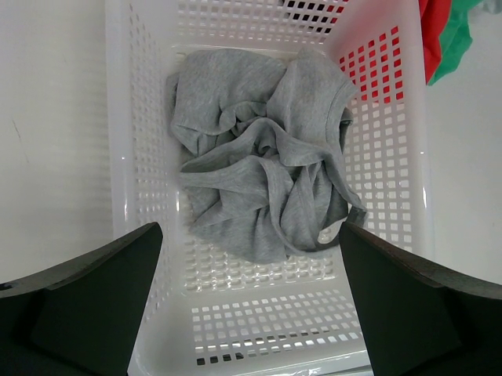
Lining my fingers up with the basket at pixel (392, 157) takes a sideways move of 13.7 centimetres to the right.
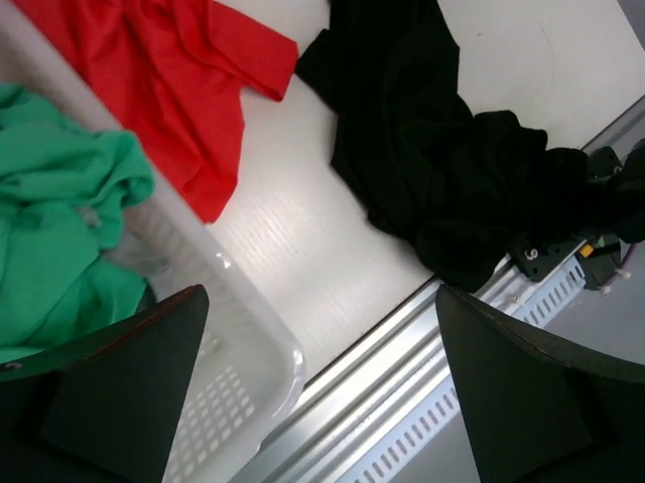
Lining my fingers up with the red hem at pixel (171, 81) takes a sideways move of 12.0 centimetres to the left.
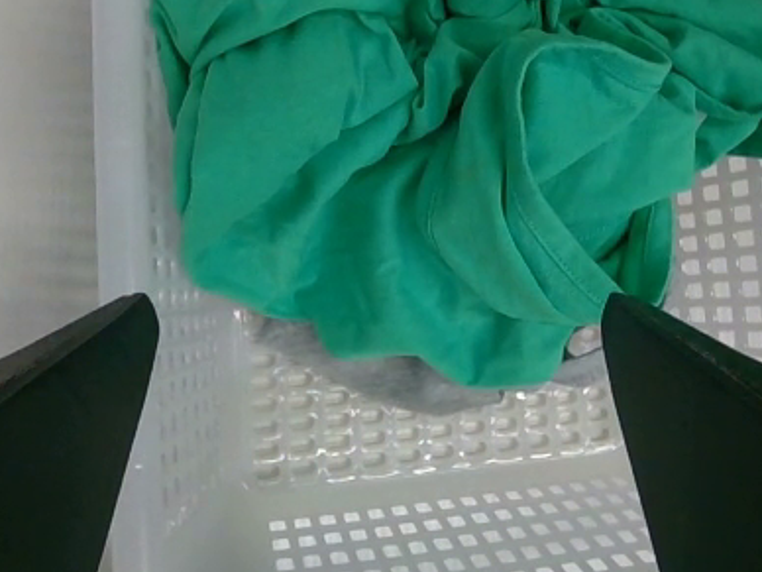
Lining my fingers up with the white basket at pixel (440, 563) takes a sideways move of 2.2 centimetres to the right.
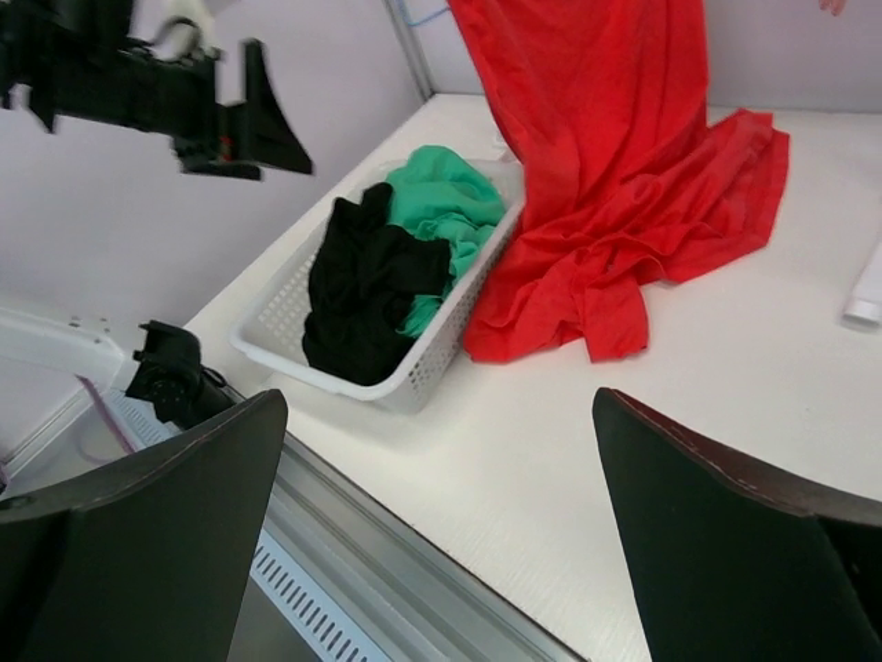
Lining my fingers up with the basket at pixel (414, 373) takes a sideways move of 2.7 centimetres to the left.
